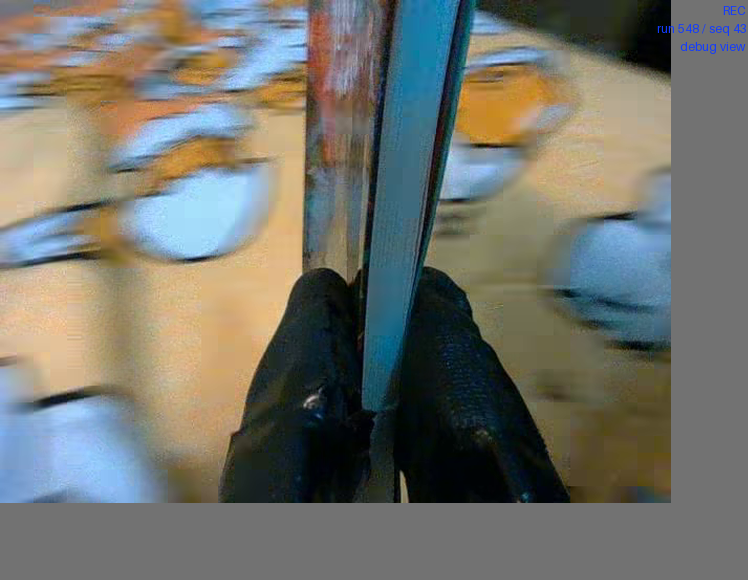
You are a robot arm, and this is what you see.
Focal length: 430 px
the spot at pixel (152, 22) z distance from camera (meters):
0.85
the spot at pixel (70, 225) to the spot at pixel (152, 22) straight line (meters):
0.70
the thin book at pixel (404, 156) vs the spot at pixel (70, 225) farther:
spot at pixel (70, 225)
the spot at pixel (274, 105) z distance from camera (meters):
0.47
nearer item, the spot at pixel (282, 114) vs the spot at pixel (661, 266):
spot at pixel (661, 266)
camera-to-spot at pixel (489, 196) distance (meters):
0.32
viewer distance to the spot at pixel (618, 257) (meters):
0.29
